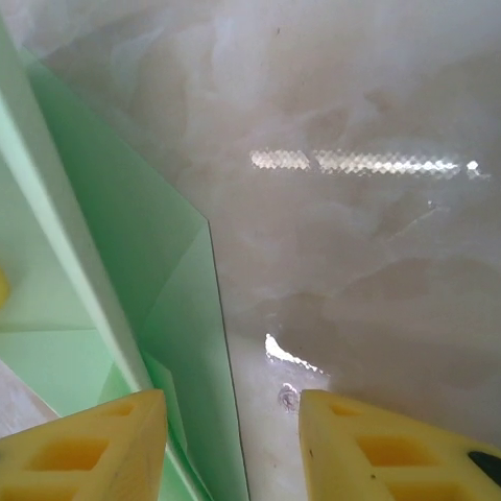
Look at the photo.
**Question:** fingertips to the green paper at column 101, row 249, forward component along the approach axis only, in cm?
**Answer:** Looks like 5.6 cm.

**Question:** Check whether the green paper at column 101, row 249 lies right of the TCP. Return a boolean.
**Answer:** false

